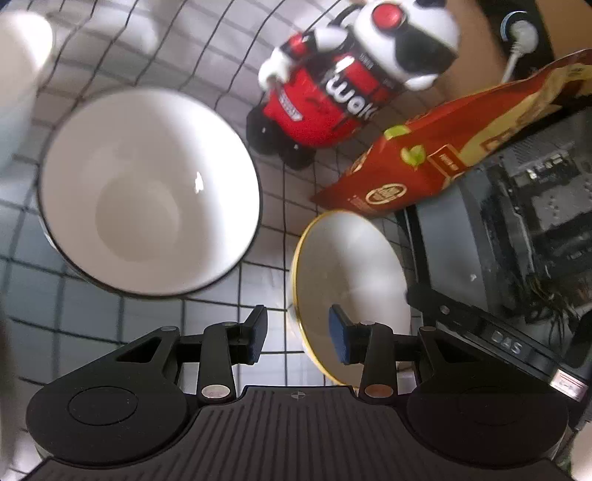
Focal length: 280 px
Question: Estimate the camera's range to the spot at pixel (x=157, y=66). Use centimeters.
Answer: approximately 19.9cm

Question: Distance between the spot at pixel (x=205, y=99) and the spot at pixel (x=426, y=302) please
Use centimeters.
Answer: approximately 29.5cm

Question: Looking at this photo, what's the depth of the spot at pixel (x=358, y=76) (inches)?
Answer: approximately 7.7in

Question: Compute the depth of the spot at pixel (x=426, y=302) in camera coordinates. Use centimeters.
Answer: approximately 19.4cm

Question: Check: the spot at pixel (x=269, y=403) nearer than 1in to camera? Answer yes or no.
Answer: no

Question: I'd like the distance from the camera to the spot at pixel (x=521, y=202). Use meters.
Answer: approximately 0.309m

